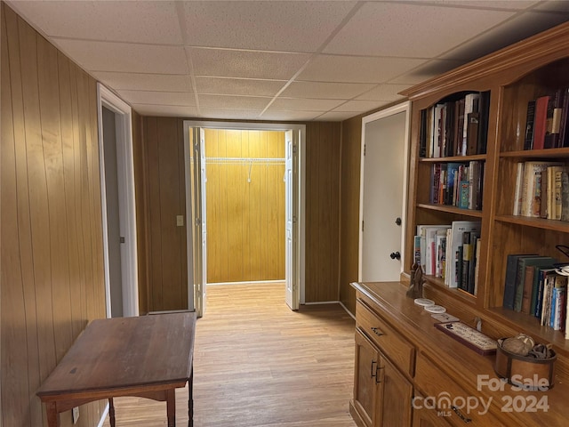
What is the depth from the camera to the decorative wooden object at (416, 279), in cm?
210.4
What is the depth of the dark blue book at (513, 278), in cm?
162.3
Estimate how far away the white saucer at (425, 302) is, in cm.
200.6
